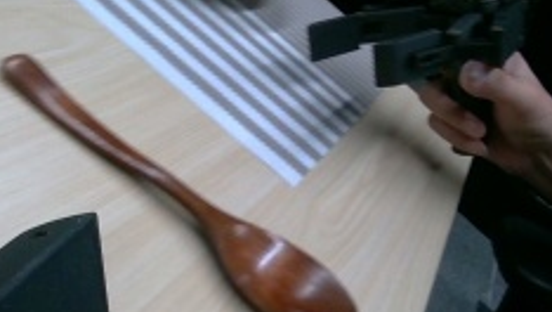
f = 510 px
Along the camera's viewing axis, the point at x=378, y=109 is 42.3 cm out.
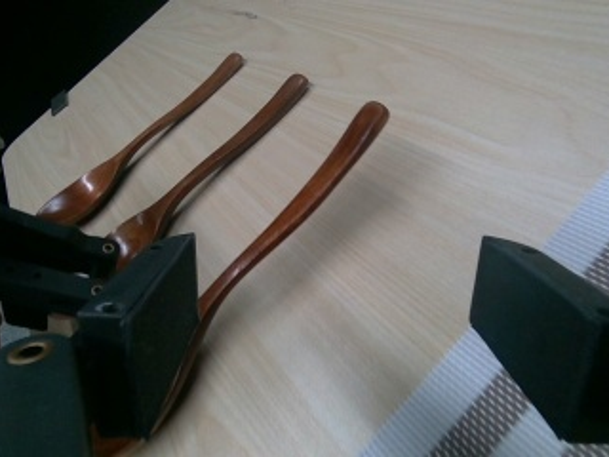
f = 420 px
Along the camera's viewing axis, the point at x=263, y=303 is 17.3 cm out.
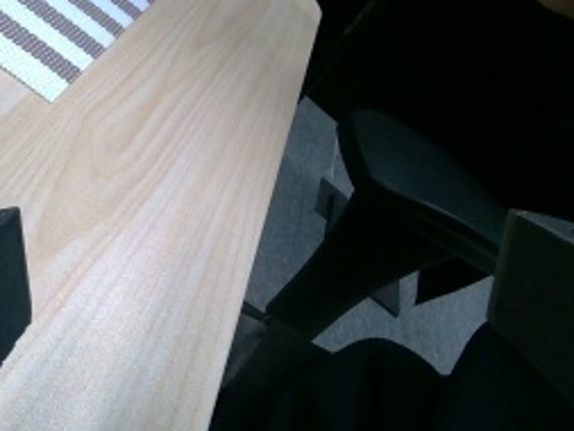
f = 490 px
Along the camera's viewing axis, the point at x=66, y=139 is 16.3 cm out.
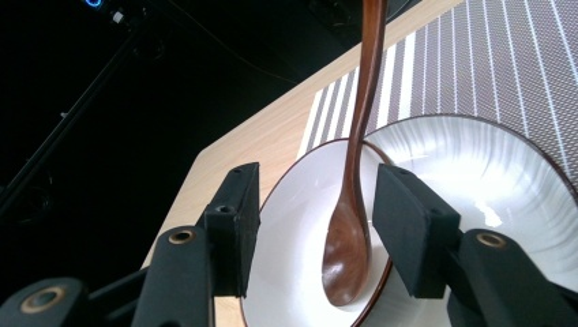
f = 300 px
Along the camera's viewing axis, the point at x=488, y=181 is 16.3 cm out.
